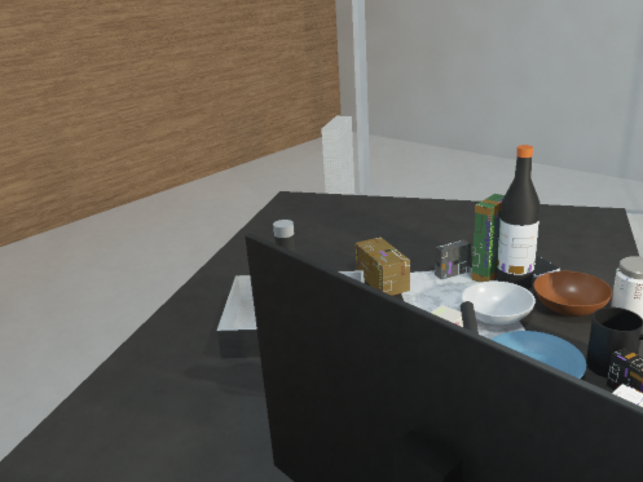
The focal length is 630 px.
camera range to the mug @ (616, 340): 100.8 centimetres
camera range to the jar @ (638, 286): 114.2 centimetres
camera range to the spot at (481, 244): 132.9 centimetres
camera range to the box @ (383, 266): 130.2 centimetres
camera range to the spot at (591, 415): 40.8 centimetres
